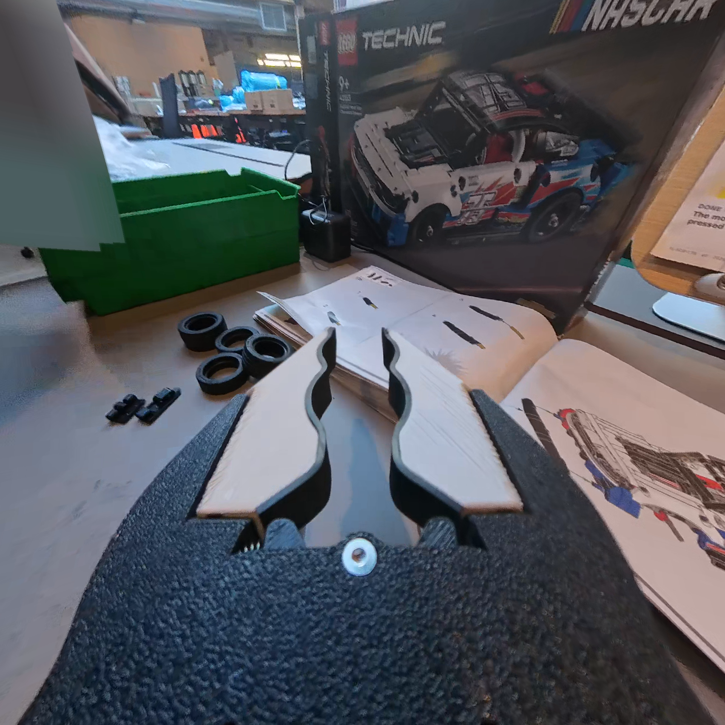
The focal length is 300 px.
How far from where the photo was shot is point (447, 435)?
0.080m

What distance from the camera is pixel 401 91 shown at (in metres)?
0.340

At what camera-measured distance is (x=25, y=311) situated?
0.369 metres

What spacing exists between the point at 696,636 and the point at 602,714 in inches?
6.41

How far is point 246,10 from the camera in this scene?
483.3cm

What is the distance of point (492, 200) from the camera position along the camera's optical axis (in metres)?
0.315

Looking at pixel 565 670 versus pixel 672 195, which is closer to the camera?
pixel 565 670

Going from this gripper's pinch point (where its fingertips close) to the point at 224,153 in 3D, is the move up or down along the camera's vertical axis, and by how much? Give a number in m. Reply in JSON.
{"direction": "up", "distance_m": 0.645}

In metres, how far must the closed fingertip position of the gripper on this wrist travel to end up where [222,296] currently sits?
0.308

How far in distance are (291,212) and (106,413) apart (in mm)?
321

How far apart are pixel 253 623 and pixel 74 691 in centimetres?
2.4

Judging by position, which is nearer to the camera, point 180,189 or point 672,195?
point 672,195

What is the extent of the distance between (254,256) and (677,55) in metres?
0.421

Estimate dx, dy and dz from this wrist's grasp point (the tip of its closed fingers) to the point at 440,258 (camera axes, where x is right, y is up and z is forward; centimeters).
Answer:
(10.2, 12.2, 24.4)

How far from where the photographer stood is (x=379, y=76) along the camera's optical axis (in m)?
0.353

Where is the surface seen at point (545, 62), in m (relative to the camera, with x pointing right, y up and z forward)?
(0.143, 0.234, 0.237)

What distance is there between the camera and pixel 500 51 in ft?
0.840

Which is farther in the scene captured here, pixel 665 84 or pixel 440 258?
pixel 440 258

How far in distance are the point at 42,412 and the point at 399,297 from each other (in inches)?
13.74

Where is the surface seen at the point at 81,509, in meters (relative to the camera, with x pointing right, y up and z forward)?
(-0.175, -0.092, 0.190)

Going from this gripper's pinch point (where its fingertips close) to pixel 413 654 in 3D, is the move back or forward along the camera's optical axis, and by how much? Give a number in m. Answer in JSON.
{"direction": "back", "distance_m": 0.111}

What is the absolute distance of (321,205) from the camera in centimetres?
47.3

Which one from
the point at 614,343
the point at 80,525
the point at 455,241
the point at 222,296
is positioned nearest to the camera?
the point at 80,525

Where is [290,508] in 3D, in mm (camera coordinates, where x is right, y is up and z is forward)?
(-16, -32, 66)

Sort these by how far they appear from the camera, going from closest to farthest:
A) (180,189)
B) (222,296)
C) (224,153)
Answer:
1. (222,296)
2. (180,189)
3. (224,153)

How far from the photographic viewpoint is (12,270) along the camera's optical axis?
1.475ft

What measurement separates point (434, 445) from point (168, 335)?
34.3cm
